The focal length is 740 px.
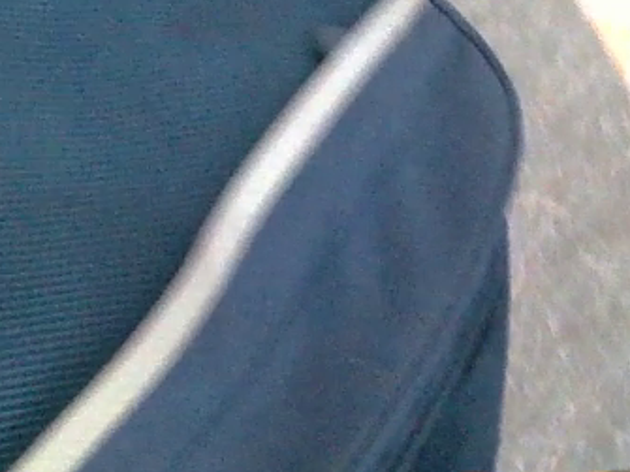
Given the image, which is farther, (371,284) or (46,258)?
(371,284)

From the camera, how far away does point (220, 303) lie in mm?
174

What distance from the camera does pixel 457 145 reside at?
0.237 meters

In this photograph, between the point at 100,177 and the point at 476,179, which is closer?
the point at 100,177

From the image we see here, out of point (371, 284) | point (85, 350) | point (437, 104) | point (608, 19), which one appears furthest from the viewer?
point (608, 19)

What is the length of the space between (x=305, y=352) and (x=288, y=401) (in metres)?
0.013

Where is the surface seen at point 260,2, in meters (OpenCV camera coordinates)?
(-0.017, -0.073, 0.233)

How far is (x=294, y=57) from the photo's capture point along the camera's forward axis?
0.752 feet

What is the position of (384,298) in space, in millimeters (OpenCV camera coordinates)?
(18, 17, 203)

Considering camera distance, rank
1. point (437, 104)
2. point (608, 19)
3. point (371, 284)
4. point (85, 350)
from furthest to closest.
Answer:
1. point (608, 19)
2. point (437, 104)
3. point (371, 284)
4. point (85, 350)

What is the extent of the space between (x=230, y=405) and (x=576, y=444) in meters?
0.285

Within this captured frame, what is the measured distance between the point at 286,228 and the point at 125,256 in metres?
0.042

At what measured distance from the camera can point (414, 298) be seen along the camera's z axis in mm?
207

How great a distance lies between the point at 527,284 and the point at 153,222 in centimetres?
29.5

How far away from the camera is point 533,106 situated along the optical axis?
508 mm

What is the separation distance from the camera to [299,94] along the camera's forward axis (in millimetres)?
222

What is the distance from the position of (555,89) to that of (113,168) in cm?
42.0

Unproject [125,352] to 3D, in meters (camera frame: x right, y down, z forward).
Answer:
(-0.043, 0.026, 0.164)

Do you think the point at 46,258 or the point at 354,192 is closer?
the point at 46,258

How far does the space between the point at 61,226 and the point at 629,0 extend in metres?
0.605

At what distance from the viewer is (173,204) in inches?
7.41

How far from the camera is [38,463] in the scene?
0.473 ft

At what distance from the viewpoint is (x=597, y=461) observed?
0.402 m
